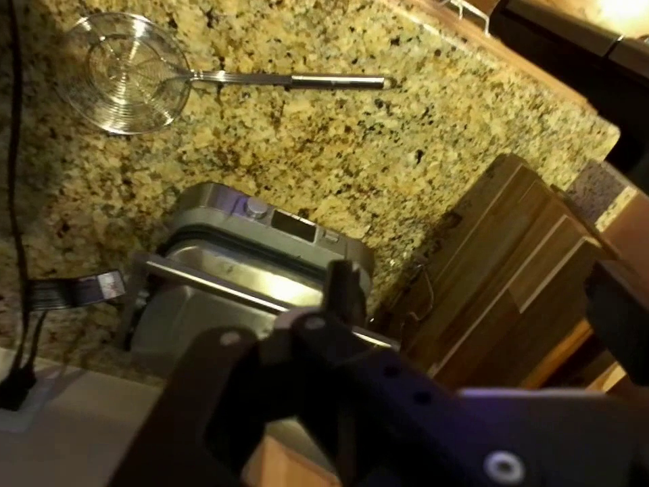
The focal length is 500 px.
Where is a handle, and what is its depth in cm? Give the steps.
Pixel: (320, 82)
Opposite edges: (191, 78), (395, 83)
Size in the image = √((395 − 191)² + (83 − 78)²) = 204 px
Physical size ≈ 26.0 cm
Distance = focal length × physical size ÷ size in the image = 500 × 26.0 ÷ 204 = 63.7 cm
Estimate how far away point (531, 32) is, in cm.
123.0
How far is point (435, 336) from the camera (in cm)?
69.4
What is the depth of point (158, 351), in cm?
68.1
